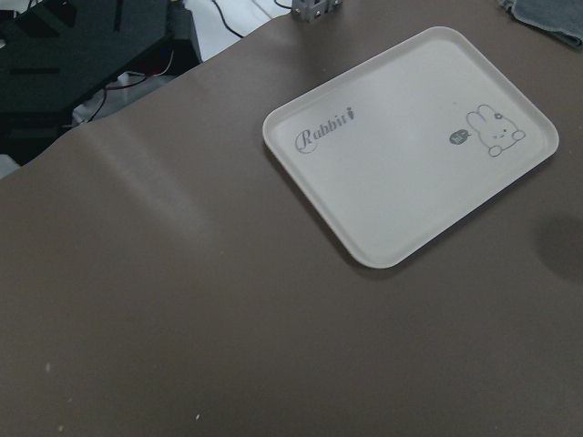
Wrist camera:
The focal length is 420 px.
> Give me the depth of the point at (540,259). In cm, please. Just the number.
45.8
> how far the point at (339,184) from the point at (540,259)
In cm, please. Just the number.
23.2
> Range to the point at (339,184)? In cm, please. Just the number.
47.2
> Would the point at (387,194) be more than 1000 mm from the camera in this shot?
No.
